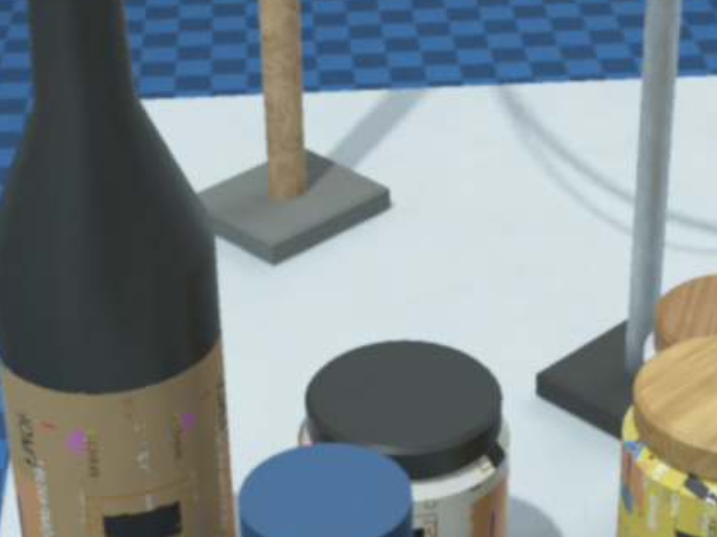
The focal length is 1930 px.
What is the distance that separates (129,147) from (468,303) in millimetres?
369

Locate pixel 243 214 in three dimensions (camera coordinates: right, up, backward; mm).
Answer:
(-59, 28, -999)

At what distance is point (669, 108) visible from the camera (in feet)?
2.614

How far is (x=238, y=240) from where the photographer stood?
99.5 cm

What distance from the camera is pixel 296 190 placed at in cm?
101.0

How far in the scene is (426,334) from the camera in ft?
3.037

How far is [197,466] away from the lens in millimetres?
657

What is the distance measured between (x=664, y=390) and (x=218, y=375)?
0.151 m

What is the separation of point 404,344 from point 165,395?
0.129 metres

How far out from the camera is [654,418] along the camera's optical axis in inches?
25.27

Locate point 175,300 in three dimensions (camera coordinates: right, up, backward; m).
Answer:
(-0.058, -0.010, -0.620)

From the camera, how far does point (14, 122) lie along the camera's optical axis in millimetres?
2835

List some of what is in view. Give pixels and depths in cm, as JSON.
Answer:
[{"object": "bottle", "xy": [108, 330], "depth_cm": 61.3}]

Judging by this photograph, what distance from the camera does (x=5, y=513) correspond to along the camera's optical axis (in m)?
0.815
